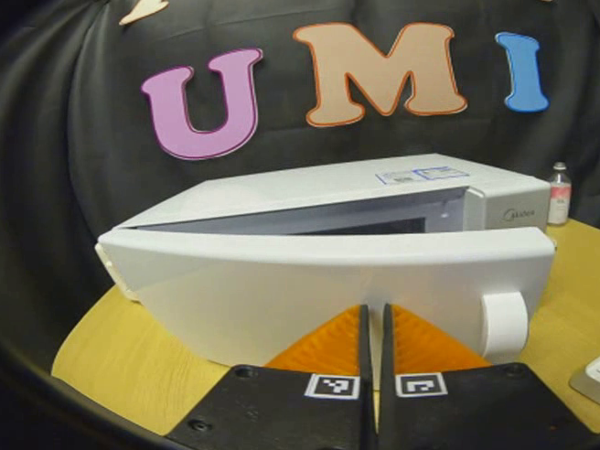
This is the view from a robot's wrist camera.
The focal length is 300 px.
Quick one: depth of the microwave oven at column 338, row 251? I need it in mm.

146 mm

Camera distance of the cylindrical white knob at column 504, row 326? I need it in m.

0.118 m

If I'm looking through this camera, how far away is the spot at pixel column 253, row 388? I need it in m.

0.078 m

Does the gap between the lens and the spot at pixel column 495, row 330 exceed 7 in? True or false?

false

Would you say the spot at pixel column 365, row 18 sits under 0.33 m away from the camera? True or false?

false

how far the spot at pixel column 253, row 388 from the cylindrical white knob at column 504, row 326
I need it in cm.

12.8 cm

